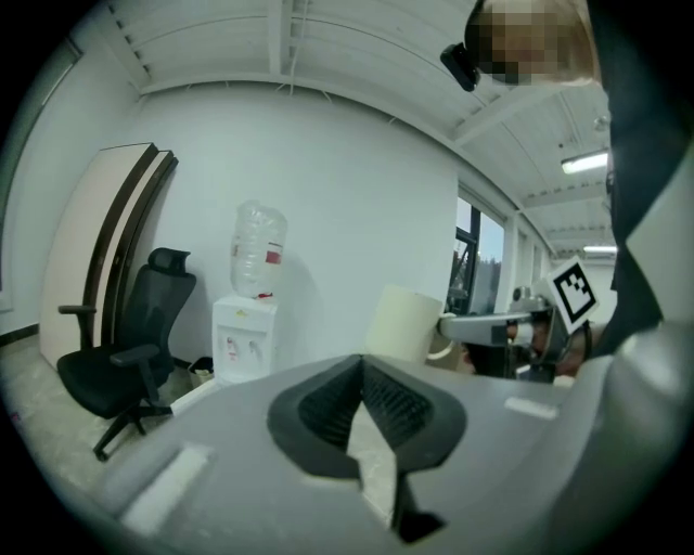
Locate the cup with one point. (403, 322)
distance the point at (479, 190) and the point at (373, 184) 1.89m
How far into the scene is the point at (412, 383), counting from the camera? 0.07m
